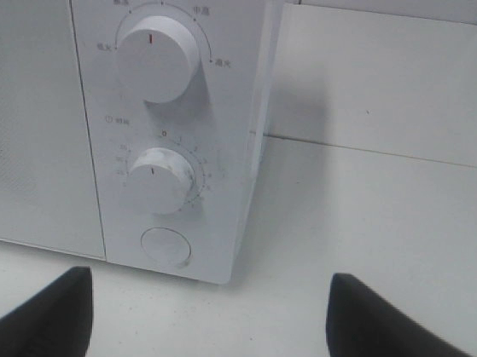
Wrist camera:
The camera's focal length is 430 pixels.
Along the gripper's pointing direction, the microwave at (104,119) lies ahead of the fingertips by 13 centimetres.
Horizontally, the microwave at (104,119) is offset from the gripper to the left.
